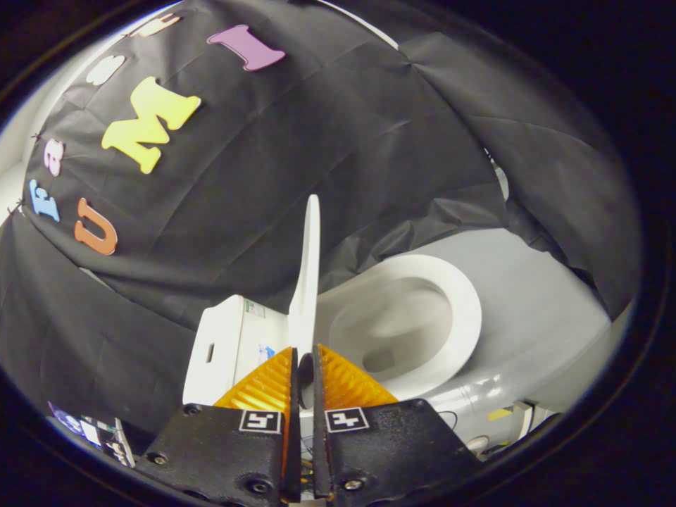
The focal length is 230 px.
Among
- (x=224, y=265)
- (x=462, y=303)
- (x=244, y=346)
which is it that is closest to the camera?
(x=462, y=303)

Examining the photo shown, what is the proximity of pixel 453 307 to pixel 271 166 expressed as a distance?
82.4cm

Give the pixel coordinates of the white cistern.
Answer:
[229,345]

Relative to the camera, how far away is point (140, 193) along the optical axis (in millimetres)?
660

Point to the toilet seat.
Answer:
[462, 310]

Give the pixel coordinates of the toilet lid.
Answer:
[308,267]

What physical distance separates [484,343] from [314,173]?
0.965 m

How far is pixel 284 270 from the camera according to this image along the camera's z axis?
1195 millimetres

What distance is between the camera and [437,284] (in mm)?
442

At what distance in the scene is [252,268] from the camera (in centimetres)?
113.2

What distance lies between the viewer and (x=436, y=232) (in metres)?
1.015

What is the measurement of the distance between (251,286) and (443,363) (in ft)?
3.674

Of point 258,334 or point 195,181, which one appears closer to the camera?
point 258,334

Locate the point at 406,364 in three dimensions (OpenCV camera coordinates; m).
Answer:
(0.220, 0.378, 0.585)

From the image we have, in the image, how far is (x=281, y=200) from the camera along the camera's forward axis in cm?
92.9

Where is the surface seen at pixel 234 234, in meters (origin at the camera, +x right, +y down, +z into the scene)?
(-0.474, -0.105, 0.963)

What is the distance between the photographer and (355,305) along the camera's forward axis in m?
0.571

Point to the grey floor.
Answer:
(539, 317)

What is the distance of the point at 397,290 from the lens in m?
0.547

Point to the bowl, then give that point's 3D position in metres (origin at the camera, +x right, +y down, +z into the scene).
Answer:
(395, 331), at (0.180, 0.266, 0.635)

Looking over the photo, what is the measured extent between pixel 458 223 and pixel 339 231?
23.09 inches

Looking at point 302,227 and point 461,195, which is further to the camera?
point 302,227
